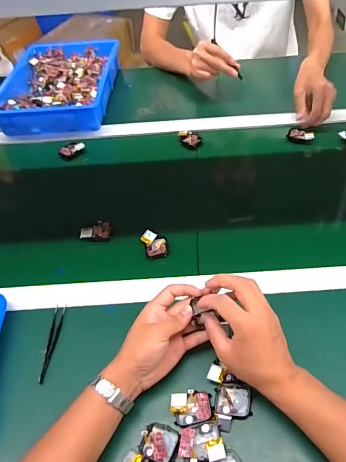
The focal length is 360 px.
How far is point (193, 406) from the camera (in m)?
0.44
